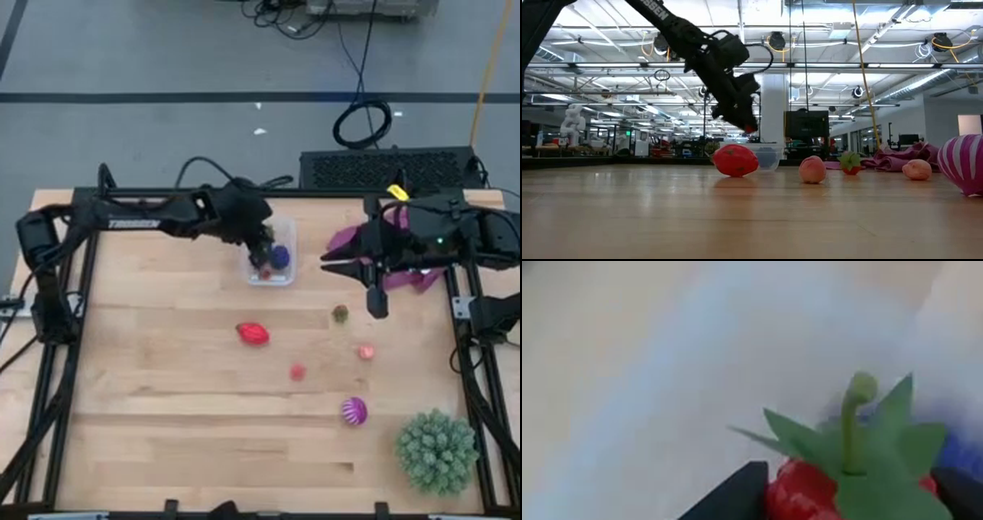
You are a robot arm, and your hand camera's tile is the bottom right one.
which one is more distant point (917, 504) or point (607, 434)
point (607, 434)
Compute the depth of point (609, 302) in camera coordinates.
0.222 meters
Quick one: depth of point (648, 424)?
0.203 meters
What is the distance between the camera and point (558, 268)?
0.227 meters
